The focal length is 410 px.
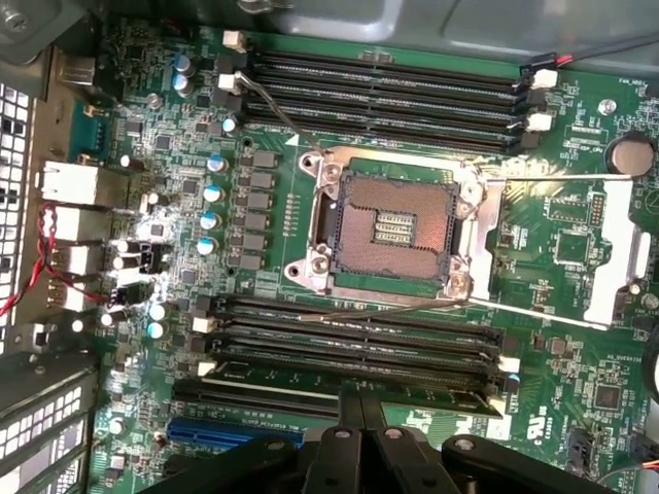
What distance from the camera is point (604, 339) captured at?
0.677 feet

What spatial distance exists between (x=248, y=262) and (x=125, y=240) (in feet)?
0.204

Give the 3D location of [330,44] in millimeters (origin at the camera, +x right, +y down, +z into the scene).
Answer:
(1, -105, 204)

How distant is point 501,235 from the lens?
20.7 centimetres

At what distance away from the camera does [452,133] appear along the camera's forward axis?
0.204 m

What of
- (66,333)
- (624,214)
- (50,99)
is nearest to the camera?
(624,214)

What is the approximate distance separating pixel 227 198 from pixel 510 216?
0.477 feet

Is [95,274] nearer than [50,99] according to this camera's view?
No

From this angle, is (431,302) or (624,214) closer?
(624,214)

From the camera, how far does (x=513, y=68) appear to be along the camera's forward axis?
7.90 inches

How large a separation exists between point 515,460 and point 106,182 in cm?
19.3

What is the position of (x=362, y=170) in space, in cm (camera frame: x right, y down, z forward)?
(1.7, -4.2, 20.7)

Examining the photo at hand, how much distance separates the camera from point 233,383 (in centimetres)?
17.8

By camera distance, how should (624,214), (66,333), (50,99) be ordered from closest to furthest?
(624,214) < (50,99) < (66,333)

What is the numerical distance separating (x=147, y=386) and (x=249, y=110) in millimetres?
153

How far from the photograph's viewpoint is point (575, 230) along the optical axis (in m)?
0.206

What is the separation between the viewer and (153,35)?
207 millimetres

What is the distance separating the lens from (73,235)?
18.2cm

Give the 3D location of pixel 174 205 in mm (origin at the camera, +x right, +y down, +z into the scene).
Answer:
(-80, -24, 209)

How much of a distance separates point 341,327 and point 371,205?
0.211 ft

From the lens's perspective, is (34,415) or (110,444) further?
(110,444)

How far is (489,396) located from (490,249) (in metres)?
0.071

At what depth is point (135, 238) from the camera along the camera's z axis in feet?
0.690
